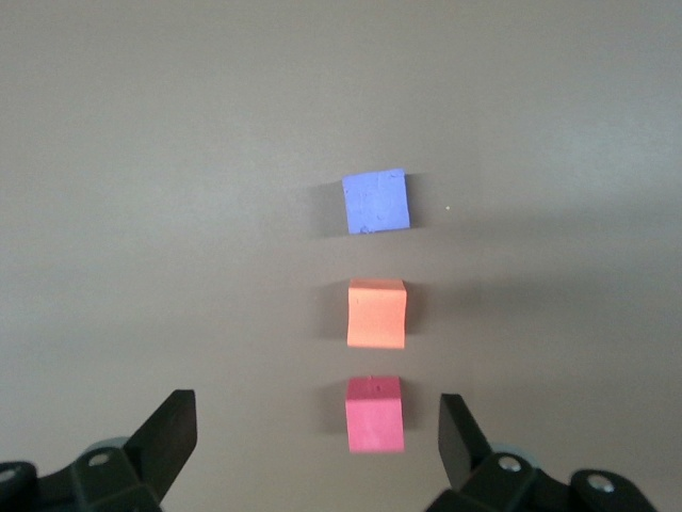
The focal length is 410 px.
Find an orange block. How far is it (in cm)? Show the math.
Location: (377, 301)
Edges: (349, 313), (404, 314)
Apparent size = sqrt((404 - 349)**2 + (314 - 313)**2) = 55 px
Actual size ~ 5.8 cm
Distance from the camera = focal length * actual size / apparent size = 410 * 5.8 / 55 = 43.2 cm
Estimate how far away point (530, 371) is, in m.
0.480
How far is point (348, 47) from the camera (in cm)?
44.8
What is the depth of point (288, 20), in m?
0.449
